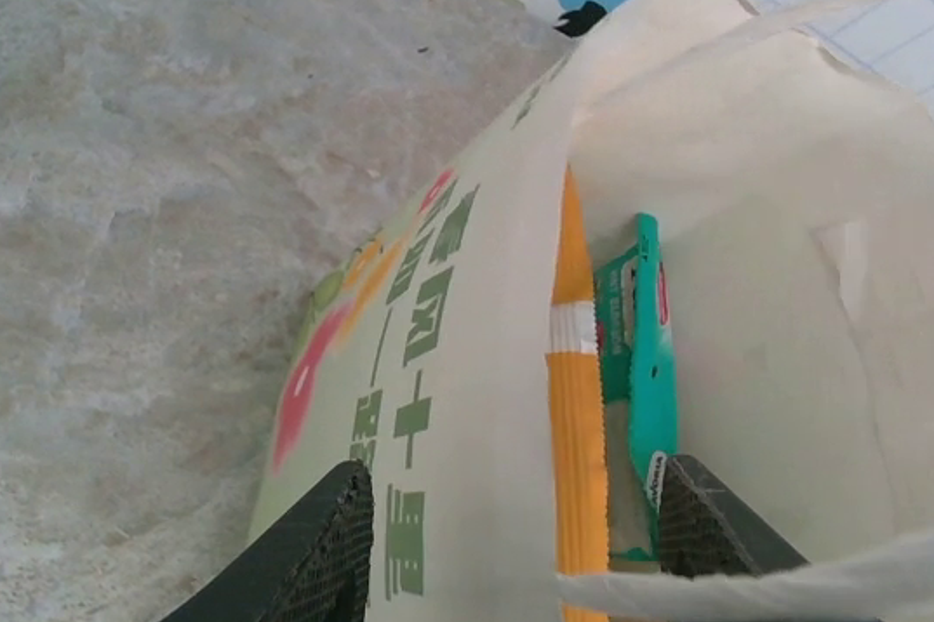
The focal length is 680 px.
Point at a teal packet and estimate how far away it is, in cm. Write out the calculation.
Pixel: (632, 289)
Endpoints: (630, 249), (649, 560)
Size in the image = sqrt((649 - 630)^2 + (560 - 249)^2) = 312 px
Actual size ≈ 12.2 cm
Depth = focal length * actual size / size in the image = 680 * 12.2 / 312 = 26.6 cm
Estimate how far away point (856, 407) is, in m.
0.22
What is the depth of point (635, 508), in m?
0.27
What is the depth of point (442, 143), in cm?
45.6
